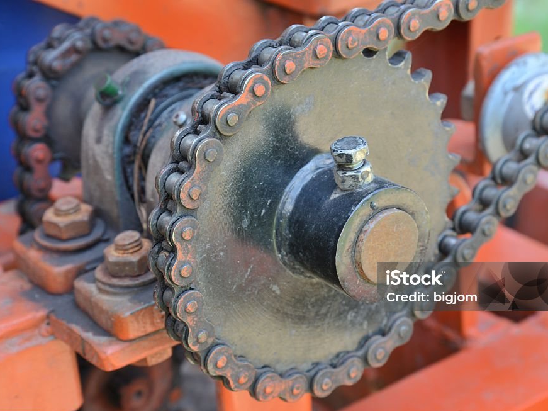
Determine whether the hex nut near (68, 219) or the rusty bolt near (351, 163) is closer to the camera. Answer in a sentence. Between the hex nut near (68, 219) and the rusty bolt near (351, 163), the one more in the foreground is the rusty bolt.
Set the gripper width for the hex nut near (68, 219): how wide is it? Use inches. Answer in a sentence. The width across the hex nut near (68, 219) works out to 0.8 in.
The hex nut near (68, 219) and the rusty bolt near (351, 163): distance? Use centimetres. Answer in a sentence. The actual distance between the hex nut near (68, 219) and the rusty bolt near (351, 163) is close to 16.1 cm.
